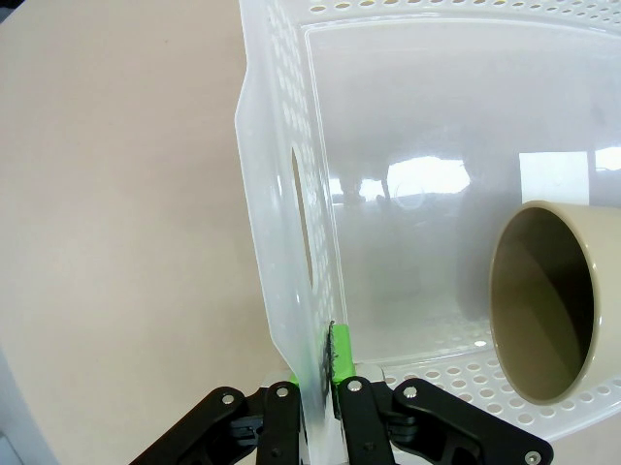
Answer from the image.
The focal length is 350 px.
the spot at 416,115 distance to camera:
17.8cm
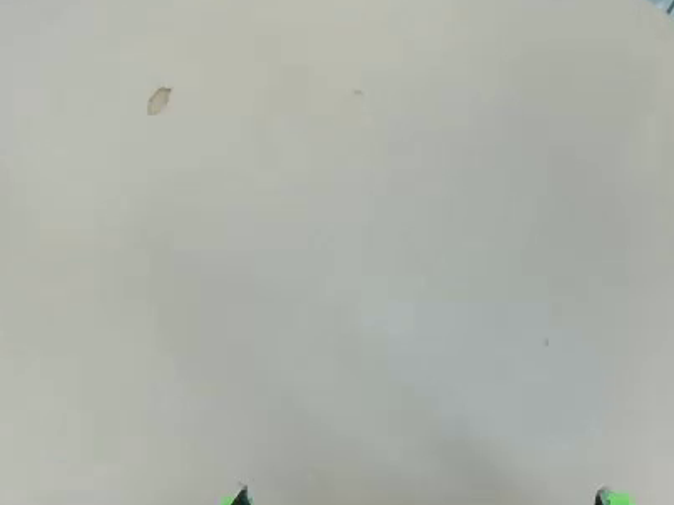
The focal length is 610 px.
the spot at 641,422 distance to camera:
24.4cm
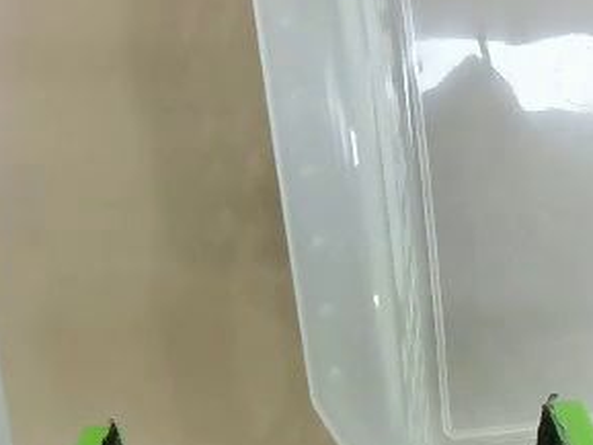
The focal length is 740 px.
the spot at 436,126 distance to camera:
16.8cm
